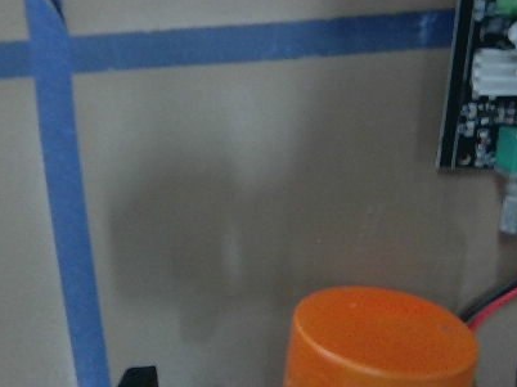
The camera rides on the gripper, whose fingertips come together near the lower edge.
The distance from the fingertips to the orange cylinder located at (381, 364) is 3.1 cm.
